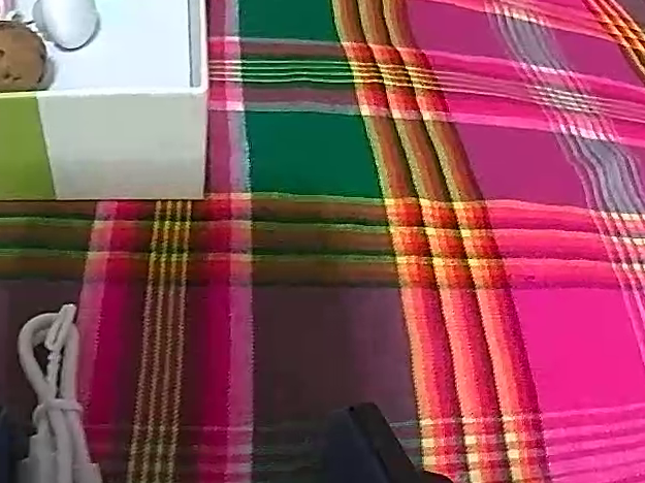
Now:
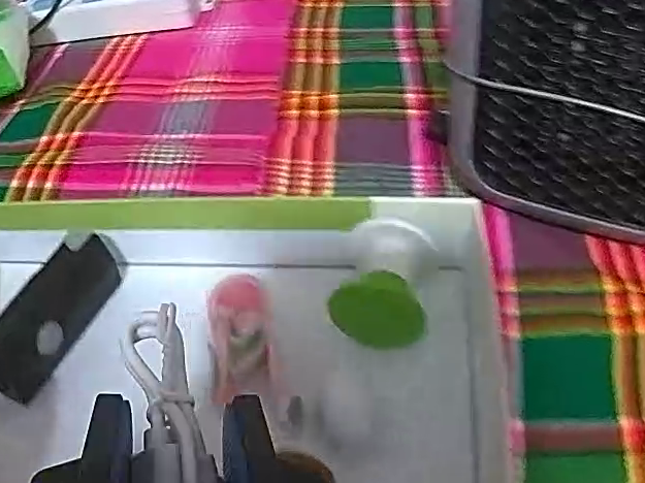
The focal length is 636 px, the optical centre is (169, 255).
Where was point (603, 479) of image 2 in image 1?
[325, 74]
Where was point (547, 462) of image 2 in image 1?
[263, 62]
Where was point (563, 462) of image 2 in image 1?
[281, 62]
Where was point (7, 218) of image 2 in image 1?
out of view
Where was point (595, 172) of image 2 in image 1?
out of view
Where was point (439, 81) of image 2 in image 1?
out of view
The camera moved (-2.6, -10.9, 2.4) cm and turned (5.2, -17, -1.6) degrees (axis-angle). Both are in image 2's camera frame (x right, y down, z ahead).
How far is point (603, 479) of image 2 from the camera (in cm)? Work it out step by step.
In image 1: (325, 74)
Lens distortion: too large to triangulate
Depth ≈ 15.5 cm
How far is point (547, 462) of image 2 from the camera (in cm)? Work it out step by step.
In image 1: (263, 62)
Lens distortion: too large to triangulate
Depth ≈ 16.5 cm
